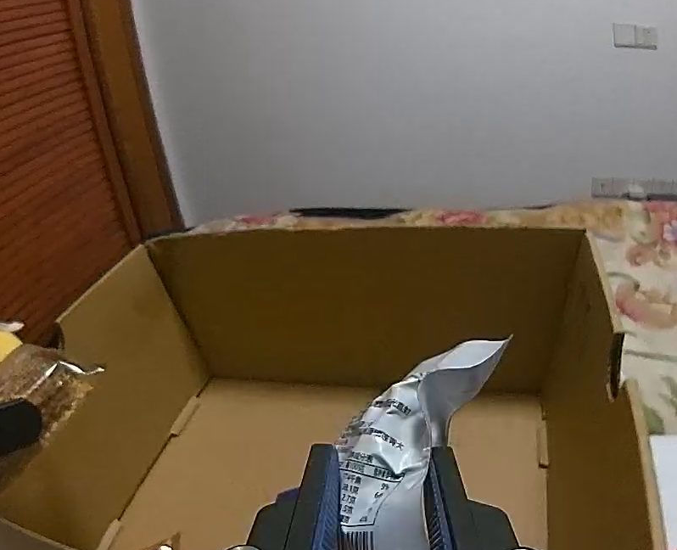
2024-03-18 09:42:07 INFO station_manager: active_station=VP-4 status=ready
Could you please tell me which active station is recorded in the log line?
The active station is VP-4.
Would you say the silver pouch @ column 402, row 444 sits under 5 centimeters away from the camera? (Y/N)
N
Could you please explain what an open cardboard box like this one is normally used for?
It is normally used for storing or carrying items.
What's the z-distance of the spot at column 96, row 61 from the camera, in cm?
105.5
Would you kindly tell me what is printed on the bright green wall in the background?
The wall is actually a plain pale grey, and I'm afraid I can't see anything printed on it.
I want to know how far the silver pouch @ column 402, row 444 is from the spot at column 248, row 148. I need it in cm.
214.1
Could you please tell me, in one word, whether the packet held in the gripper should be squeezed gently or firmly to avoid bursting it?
Gently
